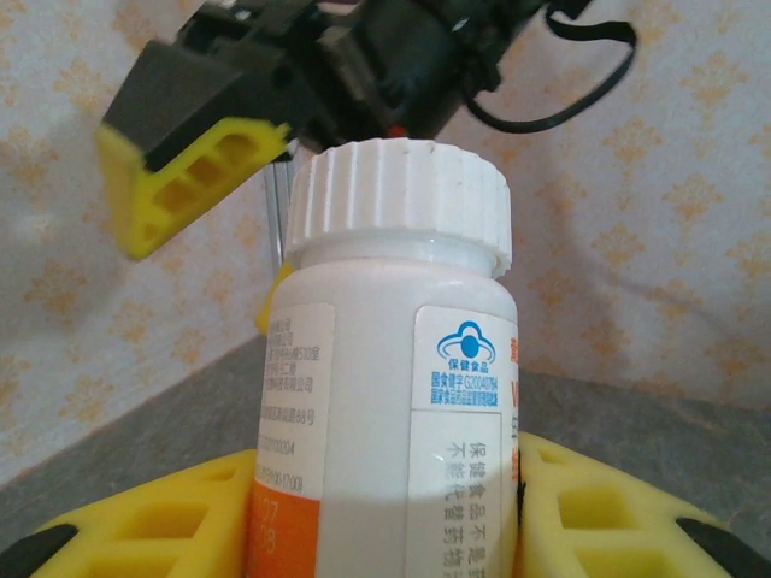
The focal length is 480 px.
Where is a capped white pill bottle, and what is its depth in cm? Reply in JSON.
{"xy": [386, 397], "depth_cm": 6.3}
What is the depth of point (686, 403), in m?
0.53
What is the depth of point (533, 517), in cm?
6.2
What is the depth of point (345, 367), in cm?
6.4
